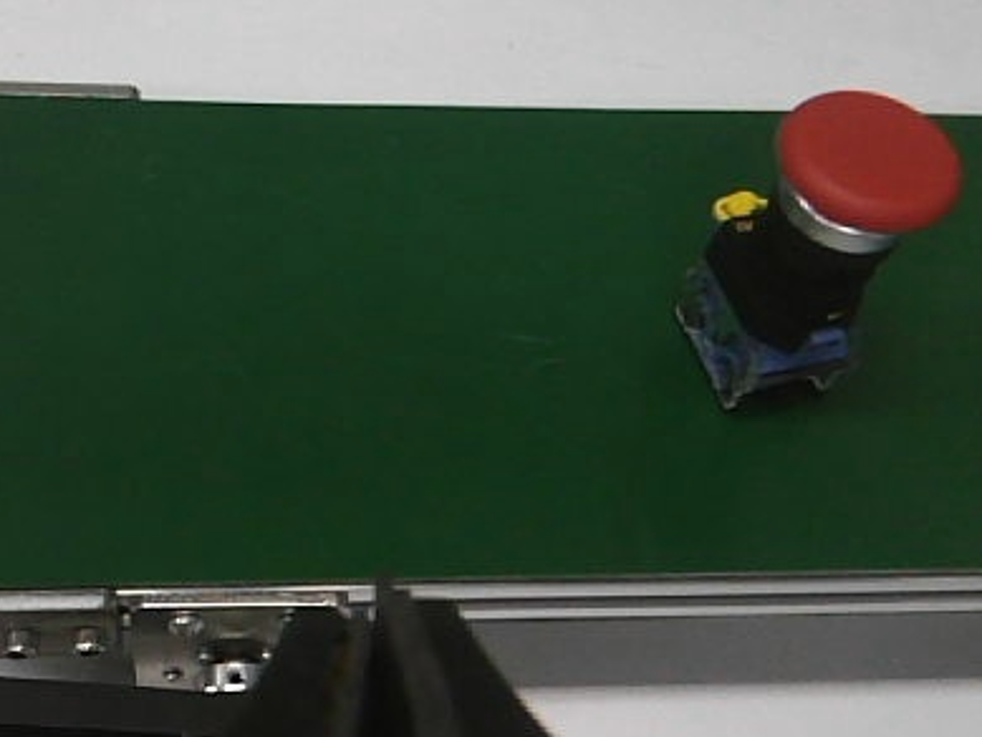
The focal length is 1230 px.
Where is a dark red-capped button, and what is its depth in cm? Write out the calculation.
Pixel: (864, 160)
Edge pixels: (778, 132), (958, 191)
Size in the image = √((958 - 778)² + (191 - 132)²) = 189 px
True size ≈ 3.8 cm
Depth = focal length × true size / size in the image = 1230 × 3.8 / 189 = 24.7 cm
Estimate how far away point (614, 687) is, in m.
0.347
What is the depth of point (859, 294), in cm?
28.7
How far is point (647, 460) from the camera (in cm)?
30.6
